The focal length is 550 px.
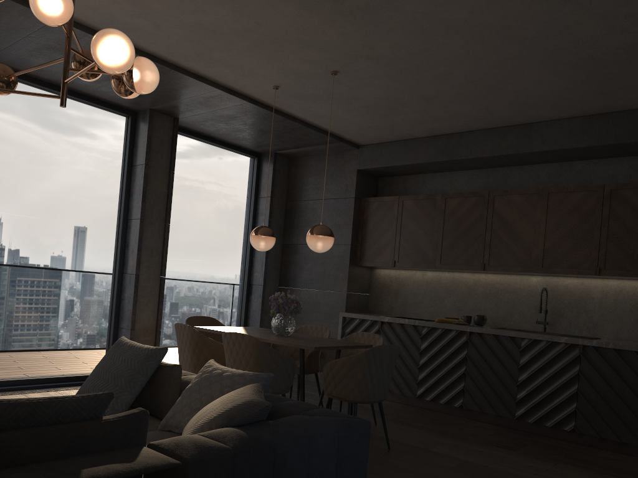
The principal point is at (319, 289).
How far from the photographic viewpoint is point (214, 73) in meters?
4.92

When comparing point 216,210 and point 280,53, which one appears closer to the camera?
point 280,53

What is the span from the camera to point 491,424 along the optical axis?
5507mm

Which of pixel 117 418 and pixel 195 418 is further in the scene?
pixel 195 418

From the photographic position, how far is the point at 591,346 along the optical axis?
4949 millimetres

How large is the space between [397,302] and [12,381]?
4.36 metres

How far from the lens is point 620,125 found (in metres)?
5.00

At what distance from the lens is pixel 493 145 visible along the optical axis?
5.76 meters

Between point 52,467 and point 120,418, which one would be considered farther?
point 120,418

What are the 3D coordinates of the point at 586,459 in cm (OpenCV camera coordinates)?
(218, 139, 449)

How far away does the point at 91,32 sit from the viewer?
423 cm

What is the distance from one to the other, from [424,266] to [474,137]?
151cm

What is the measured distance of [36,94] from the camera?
115 inches

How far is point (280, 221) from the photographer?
7.61 meters

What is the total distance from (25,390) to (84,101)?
2970 millimetres

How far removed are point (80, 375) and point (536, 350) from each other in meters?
4.65

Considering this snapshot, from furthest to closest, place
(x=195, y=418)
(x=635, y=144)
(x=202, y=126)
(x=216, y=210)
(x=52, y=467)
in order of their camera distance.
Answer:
(x=216, y=210) → (x=202, y=126) → (x=635, y=144) → (x=195, y=418) → (x=52, y=467)

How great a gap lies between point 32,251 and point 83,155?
1.14 metres

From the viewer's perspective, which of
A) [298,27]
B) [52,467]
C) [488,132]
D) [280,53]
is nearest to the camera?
[52,467]

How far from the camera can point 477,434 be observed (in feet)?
16.6

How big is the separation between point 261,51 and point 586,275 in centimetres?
360

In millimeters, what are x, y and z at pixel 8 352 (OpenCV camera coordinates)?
(-2985, 608, 5287)

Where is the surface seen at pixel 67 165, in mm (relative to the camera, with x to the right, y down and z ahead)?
(-2562, -1260, 5608)
